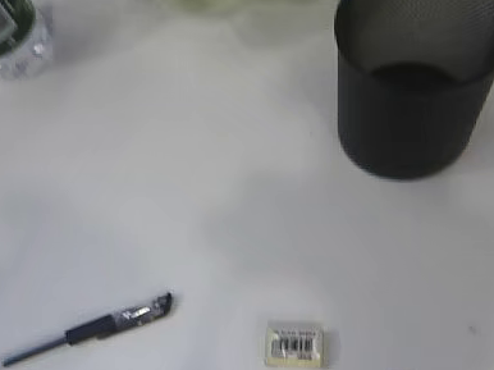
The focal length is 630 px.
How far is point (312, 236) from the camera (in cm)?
38.1
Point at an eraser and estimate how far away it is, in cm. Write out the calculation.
Pixel: (293, 345)
Edge pixels: (265, 343), (327, 346)
Apparent span = sqrt((327 - 265)^2 + (346 - 343)^2) = 62 px
Actual span ≈ 3.4 cm
Distance = focal length * actual span / apparent span = 630 * 3.4 / 62 = 34.5 cm
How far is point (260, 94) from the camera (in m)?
0.420
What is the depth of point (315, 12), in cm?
43.2
